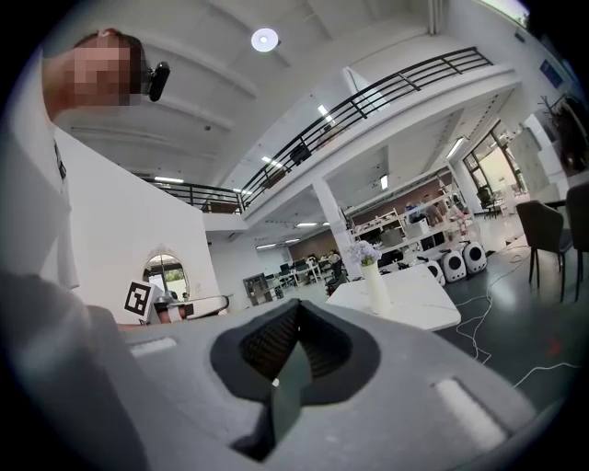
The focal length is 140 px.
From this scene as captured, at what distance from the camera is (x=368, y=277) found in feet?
1.84

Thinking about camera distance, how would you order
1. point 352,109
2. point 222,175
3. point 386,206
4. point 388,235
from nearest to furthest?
point 388,235 → point 352,109 → point 222,175 → point 386,206

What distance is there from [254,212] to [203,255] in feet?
7.56

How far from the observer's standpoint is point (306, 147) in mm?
2754

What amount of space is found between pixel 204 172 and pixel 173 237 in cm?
586.9

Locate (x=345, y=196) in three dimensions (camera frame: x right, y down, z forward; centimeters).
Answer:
(160.4, -120.2, 444.0)

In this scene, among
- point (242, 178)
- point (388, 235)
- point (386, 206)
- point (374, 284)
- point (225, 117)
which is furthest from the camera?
point (242, 178)

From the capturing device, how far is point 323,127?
101.90 inches

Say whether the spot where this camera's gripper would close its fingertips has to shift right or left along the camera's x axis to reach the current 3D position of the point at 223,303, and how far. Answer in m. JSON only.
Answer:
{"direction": "left", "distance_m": 0.125}

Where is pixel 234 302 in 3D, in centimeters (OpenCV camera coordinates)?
(-189.3, 209.4, 370.5)

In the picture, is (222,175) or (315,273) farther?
(315,273)

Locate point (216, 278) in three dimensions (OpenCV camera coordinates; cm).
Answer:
(-235.9, 134.4, 363.0)

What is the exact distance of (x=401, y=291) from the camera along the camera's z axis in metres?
0.61

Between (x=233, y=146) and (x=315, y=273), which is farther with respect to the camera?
(x=315, y=273)

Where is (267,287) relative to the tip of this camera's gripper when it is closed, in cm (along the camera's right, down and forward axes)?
(-110.4, 198.0, 475.9)

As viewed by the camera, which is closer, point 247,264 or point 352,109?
point 352,109

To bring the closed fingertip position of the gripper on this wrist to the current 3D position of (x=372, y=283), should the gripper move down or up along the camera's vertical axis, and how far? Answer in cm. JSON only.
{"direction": "down", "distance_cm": 17.3}

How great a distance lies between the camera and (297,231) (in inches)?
228.02

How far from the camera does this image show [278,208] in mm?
3156

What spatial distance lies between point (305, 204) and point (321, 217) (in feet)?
5.33

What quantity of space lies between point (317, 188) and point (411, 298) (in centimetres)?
231.7

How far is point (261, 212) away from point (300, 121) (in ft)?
13.73

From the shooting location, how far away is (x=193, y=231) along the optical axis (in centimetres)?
136.5

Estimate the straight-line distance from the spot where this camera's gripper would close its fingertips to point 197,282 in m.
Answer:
1.56

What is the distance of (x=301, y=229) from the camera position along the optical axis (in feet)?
18.97

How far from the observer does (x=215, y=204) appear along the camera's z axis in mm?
3587

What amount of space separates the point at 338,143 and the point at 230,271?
173.17 inches
